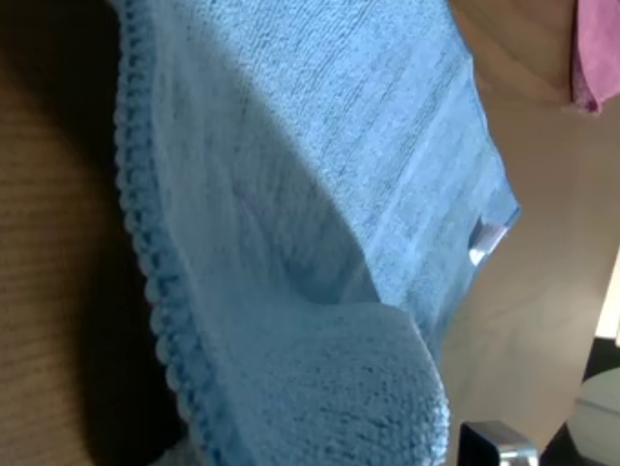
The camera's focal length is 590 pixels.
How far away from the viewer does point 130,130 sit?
5.2 inches.
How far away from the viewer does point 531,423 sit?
27.3 inches.
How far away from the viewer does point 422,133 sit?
10.5 inches.
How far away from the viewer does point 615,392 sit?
132.3 inches.
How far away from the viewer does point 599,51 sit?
17.5 inches.
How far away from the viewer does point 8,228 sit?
5.4 inches.
